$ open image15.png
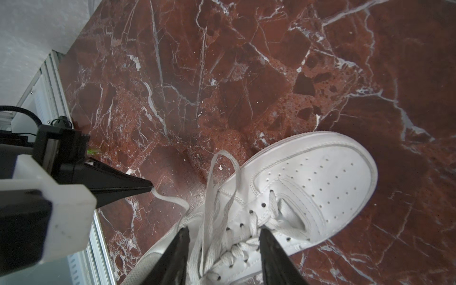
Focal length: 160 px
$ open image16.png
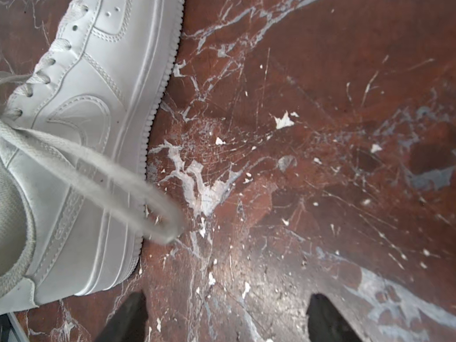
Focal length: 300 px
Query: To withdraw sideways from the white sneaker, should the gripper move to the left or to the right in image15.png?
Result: Left.
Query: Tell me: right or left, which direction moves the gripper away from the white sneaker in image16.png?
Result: Right.
